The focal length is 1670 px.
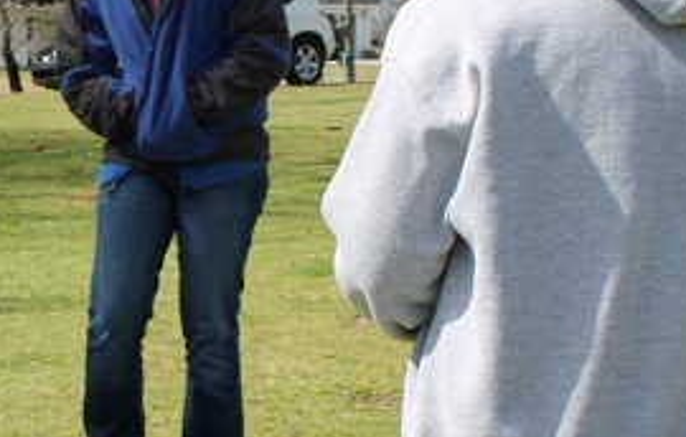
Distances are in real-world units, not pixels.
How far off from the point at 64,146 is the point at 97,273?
12.9 metres

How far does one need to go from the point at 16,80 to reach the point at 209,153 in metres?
35.0

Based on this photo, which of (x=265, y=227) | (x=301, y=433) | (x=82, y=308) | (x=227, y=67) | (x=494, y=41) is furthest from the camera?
(x=265, y=227)

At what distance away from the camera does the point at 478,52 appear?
1.84 m

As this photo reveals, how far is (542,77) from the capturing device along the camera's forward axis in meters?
1.85

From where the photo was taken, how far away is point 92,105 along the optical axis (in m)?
4.48

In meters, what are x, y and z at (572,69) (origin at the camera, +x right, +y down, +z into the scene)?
(0.25, -0.16, 1.86)

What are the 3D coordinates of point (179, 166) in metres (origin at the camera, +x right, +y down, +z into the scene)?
(-0.44, -0.14, 4.46)

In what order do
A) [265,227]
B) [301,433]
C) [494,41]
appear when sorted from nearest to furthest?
1. [494,41]
2. [301,433]
3. [265,227]

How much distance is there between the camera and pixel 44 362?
22.3 ft

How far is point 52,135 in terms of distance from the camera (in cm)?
1864

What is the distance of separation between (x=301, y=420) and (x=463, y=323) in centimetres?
404

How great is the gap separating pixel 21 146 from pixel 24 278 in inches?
325

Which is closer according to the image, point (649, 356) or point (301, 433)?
point (649, 356)

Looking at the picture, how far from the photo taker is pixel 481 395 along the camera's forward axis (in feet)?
6.21

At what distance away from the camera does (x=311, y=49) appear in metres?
32.1

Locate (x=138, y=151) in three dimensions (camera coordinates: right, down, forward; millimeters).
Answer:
(-542, -179, 4419)

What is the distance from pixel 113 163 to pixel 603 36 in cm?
281

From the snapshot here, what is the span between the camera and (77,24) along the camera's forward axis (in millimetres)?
4637

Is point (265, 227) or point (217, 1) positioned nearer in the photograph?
point (217, 1)

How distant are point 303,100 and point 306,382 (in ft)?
61.1

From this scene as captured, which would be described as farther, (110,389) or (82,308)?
(82,308)

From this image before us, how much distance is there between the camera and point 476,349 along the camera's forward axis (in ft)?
6.24
